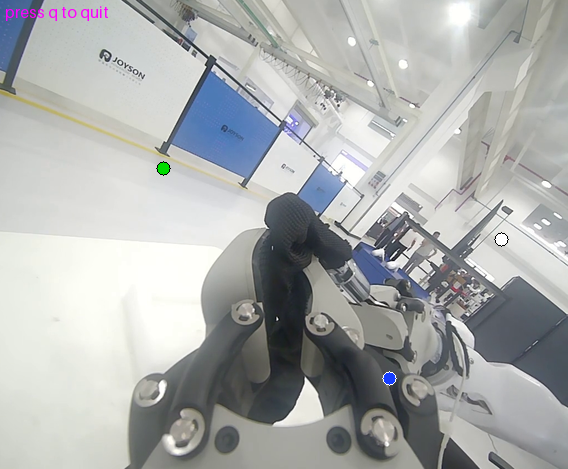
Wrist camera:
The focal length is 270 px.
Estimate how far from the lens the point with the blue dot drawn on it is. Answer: 0.08 m
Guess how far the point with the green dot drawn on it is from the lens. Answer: 3.00 m
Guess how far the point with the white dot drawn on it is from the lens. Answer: 5.29 m
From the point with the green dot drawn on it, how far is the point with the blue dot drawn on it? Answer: 3.32 m
